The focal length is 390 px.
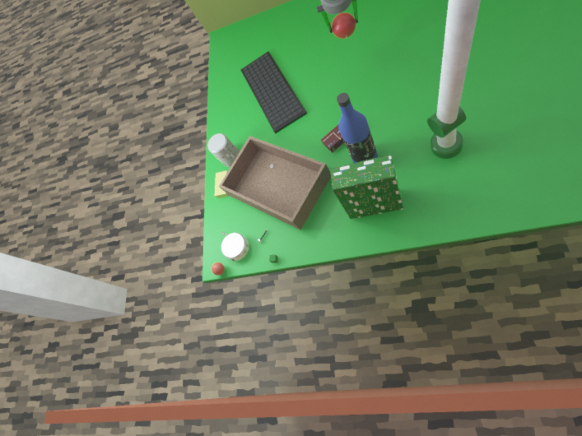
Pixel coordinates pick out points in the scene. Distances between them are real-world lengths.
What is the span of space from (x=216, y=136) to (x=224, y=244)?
36.9cm

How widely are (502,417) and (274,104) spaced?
1.395 m

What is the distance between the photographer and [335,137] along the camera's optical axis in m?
1.238

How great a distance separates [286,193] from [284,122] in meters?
0.267

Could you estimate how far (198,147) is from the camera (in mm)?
2466

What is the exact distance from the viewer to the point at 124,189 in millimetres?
2563

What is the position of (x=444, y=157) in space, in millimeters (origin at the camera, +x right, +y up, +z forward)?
(428, 170, 1115)

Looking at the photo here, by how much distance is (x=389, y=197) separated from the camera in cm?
104.0

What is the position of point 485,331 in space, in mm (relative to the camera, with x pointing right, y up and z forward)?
(759, -441, 1584)

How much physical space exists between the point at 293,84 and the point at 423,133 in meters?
0.510

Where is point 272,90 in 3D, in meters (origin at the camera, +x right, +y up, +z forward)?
(-0.066, 0.462, 1.419)

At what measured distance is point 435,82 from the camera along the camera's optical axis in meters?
1.221

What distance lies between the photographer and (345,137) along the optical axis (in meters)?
1.058

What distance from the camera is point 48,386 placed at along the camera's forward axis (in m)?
2.212

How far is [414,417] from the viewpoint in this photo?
156.3 cm

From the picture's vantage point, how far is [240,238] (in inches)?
48.16

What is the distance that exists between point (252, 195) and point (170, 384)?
1.211 metres

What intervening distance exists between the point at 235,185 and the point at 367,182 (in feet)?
1.739
